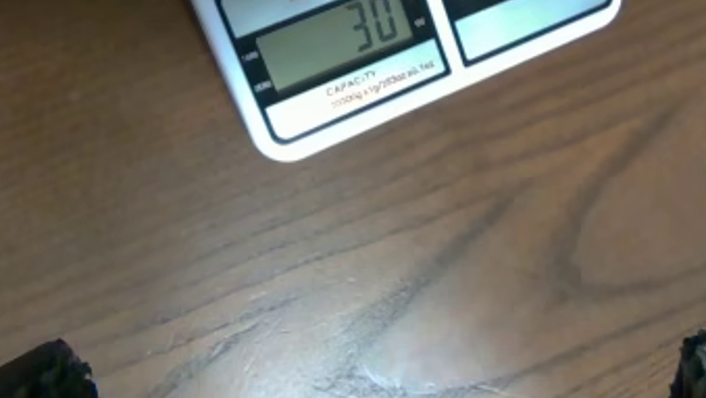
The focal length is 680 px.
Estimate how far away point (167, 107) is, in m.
0.231
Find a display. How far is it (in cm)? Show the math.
Pixel: (361, 28)
Edge pixels: (266, 64), (404, 11)
Apparent span = √((404 − 266)² + (64 − 11)²) = 148 px
Physical span ≈ 5.1 cm
Depth = focal length × physical span / apparent span = 680 × 5.1 / 148 = 23.4 cm
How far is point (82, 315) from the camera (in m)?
0.226
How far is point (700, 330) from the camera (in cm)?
29.3
